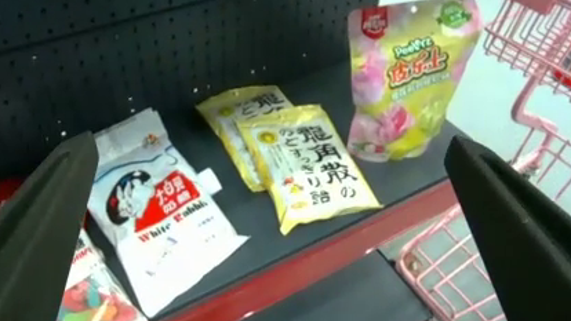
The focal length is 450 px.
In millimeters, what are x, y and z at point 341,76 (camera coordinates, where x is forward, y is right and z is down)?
(755, 89, -137)

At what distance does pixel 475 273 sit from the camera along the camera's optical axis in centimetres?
108.3

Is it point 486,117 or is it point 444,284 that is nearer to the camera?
point 444,284

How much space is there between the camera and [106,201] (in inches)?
18.82

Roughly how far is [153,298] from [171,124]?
0.269 m

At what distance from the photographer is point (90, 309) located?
1.388 feet

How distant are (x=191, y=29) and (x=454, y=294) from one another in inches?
32.14

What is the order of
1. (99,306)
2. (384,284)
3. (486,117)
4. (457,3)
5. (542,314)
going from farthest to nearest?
1. (486,117)
2. (384,284)
3. (457,3)
4. (99,306)
5. (542,314)

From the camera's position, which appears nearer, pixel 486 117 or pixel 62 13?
pixel 62 13

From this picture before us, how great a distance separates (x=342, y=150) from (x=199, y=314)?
0.278 meters

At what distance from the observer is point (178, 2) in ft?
1.817

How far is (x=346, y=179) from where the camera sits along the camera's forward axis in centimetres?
57.2

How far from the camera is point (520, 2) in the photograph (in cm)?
57.7

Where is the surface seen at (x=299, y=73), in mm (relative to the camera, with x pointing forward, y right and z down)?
(748, 22, -141)

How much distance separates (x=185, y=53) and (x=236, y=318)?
0.348 metres

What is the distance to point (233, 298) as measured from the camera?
1.583 feet

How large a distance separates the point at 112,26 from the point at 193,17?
0.106m

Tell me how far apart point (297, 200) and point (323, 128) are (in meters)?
0.136

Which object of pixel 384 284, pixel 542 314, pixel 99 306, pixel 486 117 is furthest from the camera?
pixel 486 117

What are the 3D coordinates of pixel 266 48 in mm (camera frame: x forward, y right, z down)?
(679, -29, -166)

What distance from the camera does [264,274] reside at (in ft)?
1.637

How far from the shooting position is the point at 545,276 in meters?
0.092
